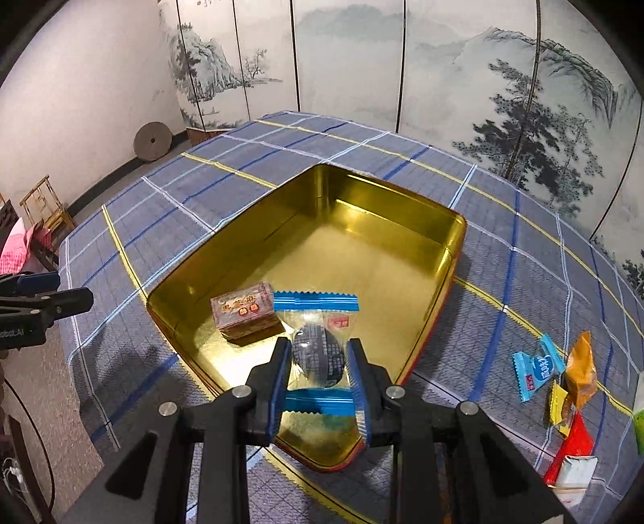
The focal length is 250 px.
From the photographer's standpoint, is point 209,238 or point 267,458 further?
point 209,238

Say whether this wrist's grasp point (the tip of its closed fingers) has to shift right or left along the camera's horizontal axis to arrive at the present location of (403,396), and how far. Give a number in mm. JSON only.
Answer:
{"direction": "right", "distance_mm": 28}

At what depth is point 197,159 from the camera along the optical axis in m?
0.417

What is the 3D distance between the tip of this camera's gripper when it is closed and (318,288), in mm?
93

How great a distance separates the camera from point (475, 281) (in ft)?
0.699

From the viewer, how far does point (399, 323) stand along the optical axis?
19.3cm

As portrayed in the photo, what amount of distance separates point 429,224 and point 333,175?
119mm

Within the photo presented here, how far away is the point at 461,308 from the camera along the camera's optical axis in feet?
0.643

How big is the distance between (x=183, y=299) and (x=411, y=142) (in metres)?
0.498

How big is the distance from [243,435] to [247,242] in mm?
191

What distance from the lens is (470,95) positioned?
55.1 centimetres

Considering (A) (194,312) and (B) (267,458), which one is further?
(A) (194,312)

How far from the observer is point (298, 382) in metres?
0.111

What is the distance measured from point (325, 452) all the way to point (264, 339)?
9.8cm

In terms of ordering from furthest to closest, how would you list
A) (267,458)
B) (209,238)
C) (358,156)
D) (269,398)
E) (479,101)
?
1. (479,101)
2. (358,156)
3. (209,238)
4. (267,458)
5. (269,398)

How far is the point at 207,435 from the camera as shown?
5.2 cm

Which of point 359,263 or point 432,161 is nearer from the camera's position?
point 359,263

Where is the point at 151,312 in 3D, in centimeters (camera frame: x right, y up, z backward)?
(-12.1, -2.4, -15.0)

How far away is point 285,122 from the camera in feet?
1.721

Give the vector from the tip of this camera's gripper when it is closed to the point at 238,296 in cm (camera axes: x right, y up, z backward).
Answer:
(-6.1, 2.4, -5.4)

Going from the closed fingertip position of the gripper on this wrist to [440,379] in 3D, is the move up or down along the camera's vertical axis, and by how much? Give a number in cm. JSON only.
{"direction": "down", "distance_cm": 3.9}

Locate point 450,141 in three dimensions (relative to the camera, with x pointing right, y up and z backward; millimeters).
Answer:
(509, 527, -740)

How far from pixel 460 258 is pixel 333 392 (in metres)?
0.208

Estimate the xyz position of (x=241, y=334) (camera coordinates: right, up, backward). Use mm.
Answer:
(-59, -43, -182)

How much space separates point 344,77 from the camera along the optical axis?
0.789 meters

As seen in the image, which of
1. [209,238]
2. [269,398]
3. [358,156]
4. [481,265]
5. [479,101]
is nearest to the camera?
[269,398]

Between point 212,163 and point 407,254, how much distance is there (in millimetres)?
377
